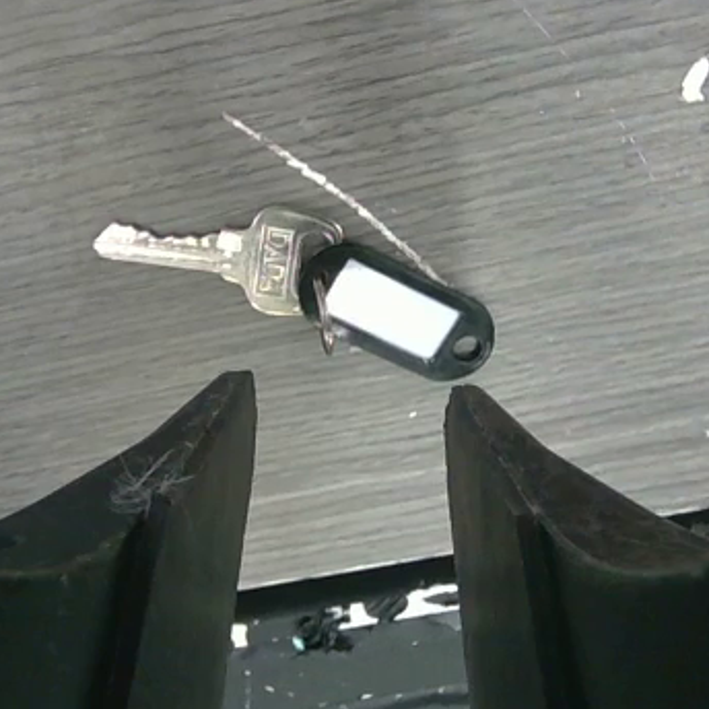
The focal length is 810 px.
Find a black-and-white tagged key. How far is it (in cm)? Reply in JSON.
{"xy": [361, 295], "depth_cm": 17.9}
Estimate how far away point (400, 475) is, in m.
0.206
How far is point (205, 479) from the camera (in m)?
0.101
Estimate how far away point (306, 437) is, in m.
0.199
